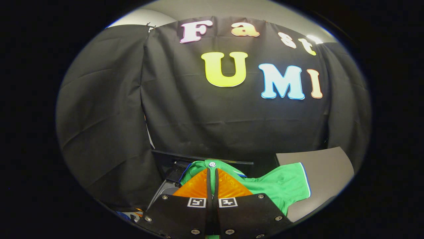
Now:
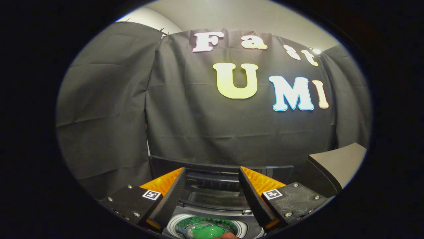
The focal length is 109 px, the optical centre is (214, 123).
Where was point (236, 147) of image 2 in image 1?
[225, 132]
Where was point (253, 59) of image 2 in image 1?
[243, 47]
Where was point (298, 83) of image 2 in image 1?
[290, 72]
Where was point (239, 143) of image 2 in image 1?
[228, 128]
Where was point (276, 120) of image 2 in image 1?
[264, 107]
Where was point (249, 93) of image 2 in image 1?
[237, 81]
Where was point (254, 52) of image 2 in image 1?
[244, 39]
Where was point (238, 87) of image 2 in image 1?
[226, 76]
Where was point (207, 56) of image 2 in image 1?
[195, 46]
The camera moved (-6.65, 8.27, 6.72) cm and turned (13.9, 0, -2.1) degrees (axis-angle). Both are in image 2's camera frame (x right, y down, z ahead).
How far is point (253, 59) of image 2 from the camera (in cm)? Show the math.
Match in image 1: (243, 47)
Lens distortion: too large to triangulate
Depth by eye ≈ 67.2 cm
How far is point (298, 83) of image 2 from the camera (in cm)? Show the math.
Match in image 1: (290, 72)
Lens distortion: too large to triangulate
Depth by eye ≈ 59.6 cm
